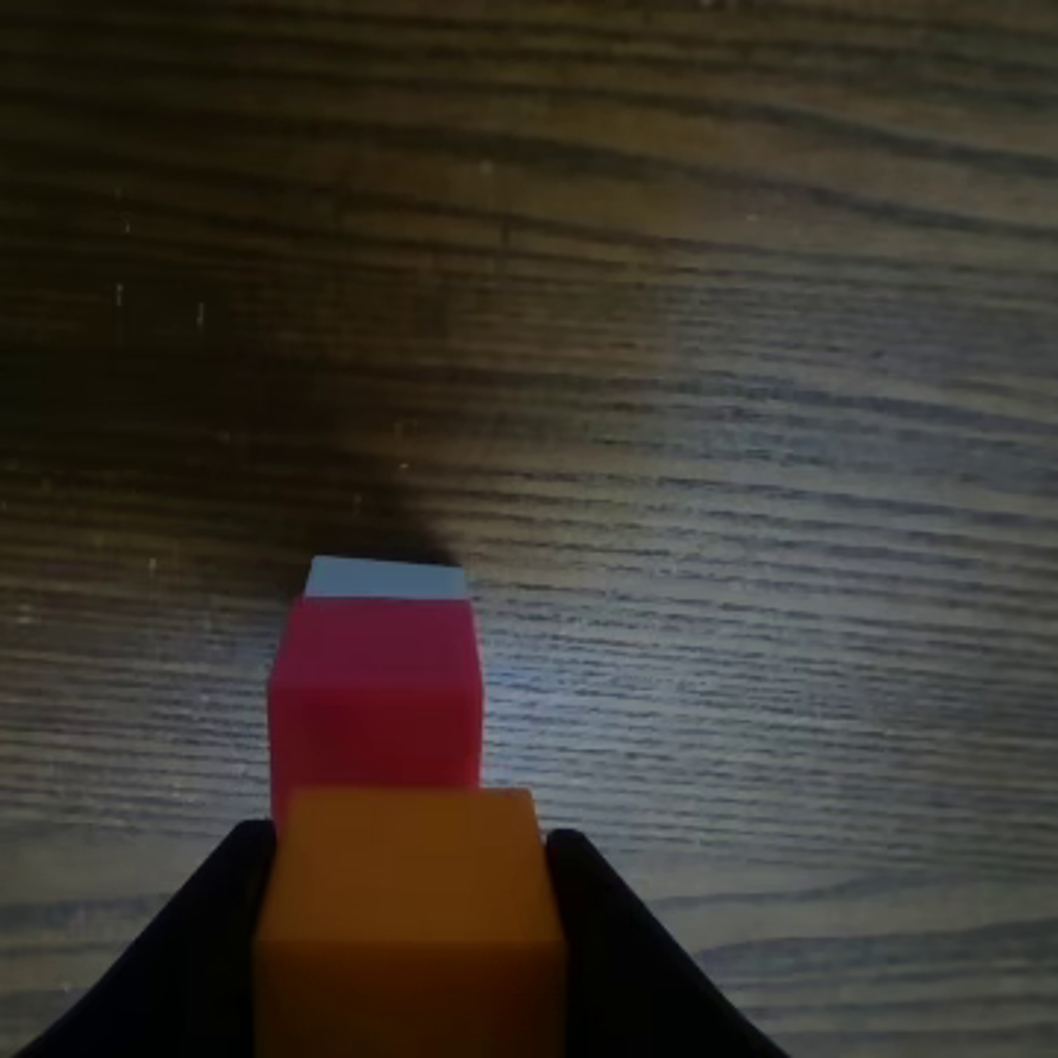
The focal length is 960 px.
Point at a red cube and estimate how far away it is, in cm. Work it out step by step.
Location: (371, 700)
Edges: (268, 709), (480, 709)
Size in pixels = 480 - 268 = 212 px
Real size ≈ 2.6 cm
Distance from the camera = focal length · real size / size in pixels = 960 · 2.6 / 212 = 11.8 cm
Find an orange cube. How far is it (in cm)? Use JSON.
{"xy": [395, 941], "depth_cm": 7.8}
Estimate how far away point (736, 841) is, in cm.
17.9
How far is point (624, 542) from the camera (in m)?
0.162
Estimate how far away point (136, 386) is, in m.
0.154
